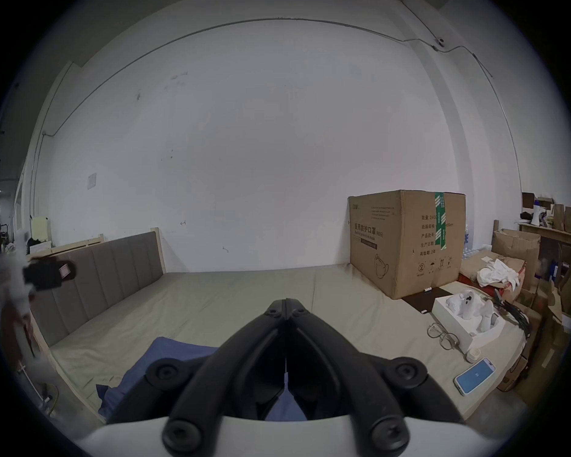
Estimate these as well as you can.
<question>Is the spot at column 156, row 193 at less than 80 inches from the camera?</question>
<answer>Yes</answer>
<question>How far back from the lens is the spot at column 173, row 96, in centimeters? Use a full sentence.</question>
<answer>The distance from the camera to the spot at column 173, row 96 is 105.3 centimeters.</answer>
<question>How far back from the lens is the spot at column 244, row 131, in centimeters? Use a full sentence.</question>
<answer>The z-distance from the camera to the spot at column 244, row 131 is 112.4 centimeters.</answer>
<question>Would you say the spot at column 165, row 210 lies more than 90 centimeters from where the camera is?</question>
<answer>Yes</answer>
